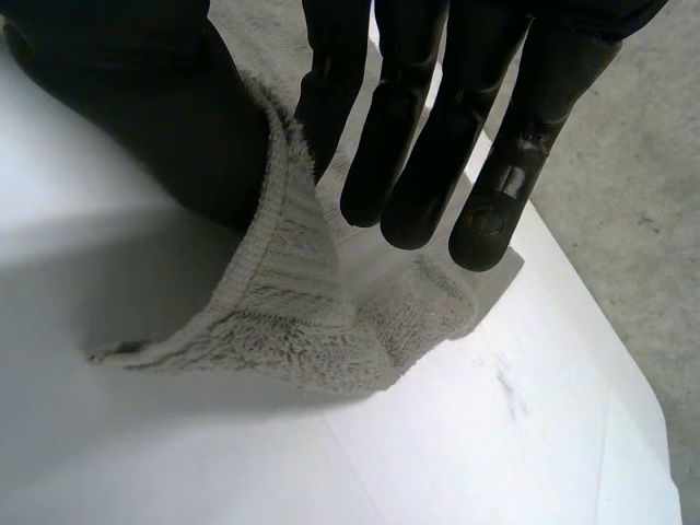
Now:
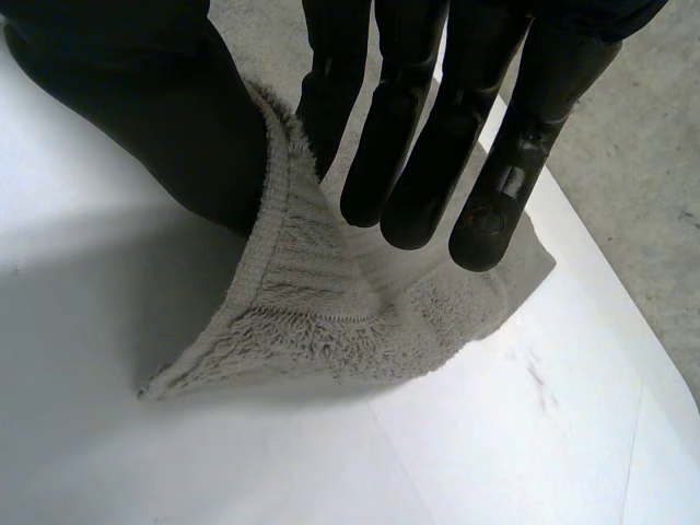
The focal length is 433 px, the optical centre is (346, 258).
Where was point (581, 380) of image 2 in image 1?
[550, 386]
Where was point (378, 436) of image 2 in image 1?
[337, 455]
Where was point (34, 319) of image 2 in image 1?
out of view
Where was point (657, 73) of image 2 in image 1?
[615, 83]
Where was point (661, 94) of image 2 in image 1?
[619, 103]
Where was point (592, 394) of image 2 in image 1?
[561, 400]
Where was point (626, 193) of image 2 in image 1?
[589, 199]
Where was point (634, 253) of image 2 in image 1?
[599, 258]
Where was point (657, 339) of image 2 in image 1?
[622, 343]
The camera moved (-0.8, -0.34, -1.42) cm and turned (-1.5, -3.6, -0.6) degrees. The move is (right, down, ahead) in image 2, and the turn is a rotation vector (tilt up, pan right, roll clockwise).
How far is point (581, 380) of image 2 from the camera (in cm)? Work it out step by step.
In image 1: (550, 386)
Lens distortion: small
With the camera's turn undone = (550, 386) rotated by (1.5, 3.6, 0.6) degrees = (581, 380)
Parallax in x = 581 - 581 = 0 px, too small to triangulate
Depth ≈ 35.8 cm
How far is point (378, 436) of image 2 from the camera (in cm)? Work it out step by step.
In image 1: (337, 455)
Lens distortion: small
With the camera's turn undone = (337, 455) rotated by (1.5, 3.6, 0.6) degrees = (362, 442)
Parallax in x = 362 - 378 = -16 px
Pixels from centre = 362 - 346 = 16 px
Depth = (focal length · move right - pixels from centre · move ahead) / parallax = (433 · (-0.8) - 16 · (-1.42)) / (-16) = (-346.4 - (-22.72)) / (-16) = -323.68 / (-16) = 20.2 cm
